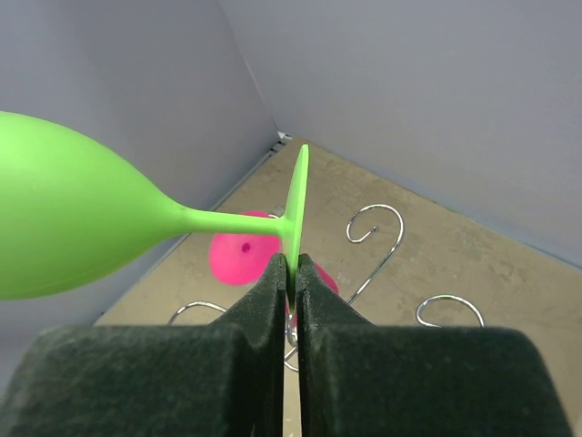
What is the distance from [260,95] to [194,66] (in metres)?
0.194

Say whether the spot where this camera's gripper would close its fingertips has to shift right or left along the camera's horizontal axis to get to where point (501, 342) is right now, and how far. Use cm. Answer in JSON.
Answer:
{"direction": "right", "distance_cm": 2.0}

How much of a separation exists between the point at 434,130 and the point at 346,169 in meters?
0.261

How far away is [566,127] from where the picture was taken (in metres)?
0.416

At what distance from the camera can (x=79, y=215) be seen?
5.21 inches

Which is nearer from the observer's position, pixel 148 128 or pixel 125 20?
pixel 125 20

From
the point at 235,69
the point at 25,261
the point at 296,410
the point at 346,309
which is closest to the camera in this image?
the point at 346,309

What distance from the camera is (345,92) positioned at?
2.165 feet

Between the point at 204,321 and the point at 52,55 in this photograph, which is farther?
the point at 204,321

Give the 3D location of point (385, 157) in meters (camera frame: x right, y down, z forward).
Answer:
(0.178, -0.132, 0.721)

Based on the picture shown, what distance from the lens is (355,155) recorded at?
31.19 inches

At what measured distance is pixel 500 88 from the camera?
1.444ft

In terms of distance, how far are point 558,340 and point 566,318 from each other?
3.7 cm

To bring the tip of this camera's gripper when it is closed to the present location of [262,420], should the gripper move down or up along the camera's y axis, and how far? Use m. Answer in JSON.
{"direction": "down", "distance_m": 0.016}

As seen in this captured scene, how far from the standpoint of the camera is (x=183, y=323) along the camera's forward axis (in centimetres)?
71.8

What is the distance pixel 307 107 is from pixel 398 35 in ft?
1.057

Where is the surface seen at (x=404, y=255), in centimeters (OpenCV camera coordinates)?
(19.5, 5.8, 64.9)

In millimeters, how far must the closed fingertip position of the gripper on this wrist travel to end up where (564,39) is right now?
394

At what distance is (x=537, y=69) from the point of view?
0.392 metres

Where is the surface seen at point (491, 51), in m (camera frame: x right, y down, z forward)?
(0.228, -0.202, 0.414)

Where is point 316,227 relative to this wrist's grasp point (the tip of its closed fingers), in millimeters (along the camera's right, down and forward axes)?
(42, -8, 596)

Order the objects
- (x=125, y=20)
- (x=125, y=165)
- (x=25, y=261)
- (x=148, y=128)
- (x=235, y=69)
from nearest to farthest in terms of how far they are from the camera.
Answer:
(x=25, y=261) → (x=125, y=165) → (x=125, y=20) → (x=148, y=128) → (x=235, y=69)

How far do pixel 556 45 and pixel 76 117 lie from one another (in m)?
0.712

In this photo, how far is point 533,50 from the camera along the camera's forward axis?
38.1 cm

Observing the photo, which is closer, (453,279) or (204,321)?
(453,279)

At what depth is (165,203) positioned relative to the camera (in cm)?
15.4

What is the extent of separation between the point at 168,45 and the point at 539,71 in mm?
620
